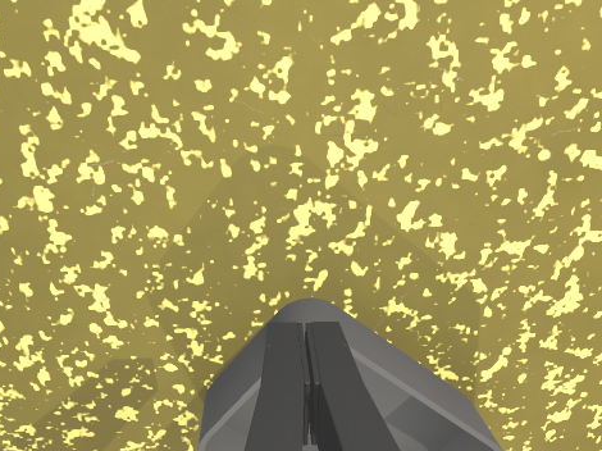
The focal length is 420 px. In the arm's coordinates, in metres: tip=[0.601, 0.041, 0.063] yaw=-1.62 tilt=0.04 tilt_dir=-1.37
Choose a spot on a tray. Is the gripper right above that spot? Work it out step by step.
Tray: pixel (407, 419)
Going straight down, the gripper lands at: (281, 231)
Offset right in the image ≈ 0.083 m
Offset up in the image ≈ -0.131 m
Image right, in the arm's axes = (cos(yaw), sin(yaw)) = (cos(-1.62), sin(-1.62)) = (-0.049, -0.999)
Image up, in the arm's axes = (-sin(yaw), cos(yaw)) = (0.999, -0.049)
Move = offset right × image right + offset up × image up = 0.083 × (-0.049, -0.999) + (-0.131) × (0.999, -0.049) = (-0.135, -0.076) m
New position = tip + move = (0.601, 0.041) + (-0.135, -0.076) = (0.466, -0.035) m
Distance to move = √((-0.135)² + (-0.076)²) = 0.155 m
Lined up (within 0.02 m)? 0.155 ≥ 0.02, so no
